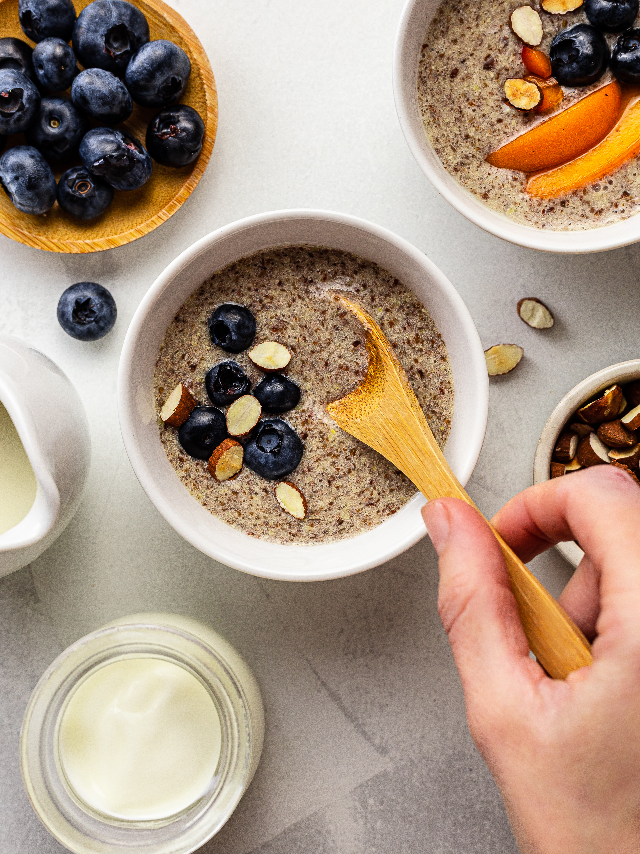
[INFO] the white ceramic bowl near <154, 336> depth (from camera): 299 mm
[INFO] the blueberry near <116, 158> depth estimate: 317 mm
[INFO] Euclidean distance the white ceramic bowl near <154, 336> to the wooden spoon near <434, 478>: 91 mm
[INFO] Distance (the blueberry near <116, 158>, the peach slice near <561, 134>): 138 mm
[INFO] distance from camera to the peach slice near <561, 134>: 319 mm
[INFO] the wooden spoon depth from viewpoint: 289 mm
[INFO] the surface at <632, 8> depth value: 317 mm
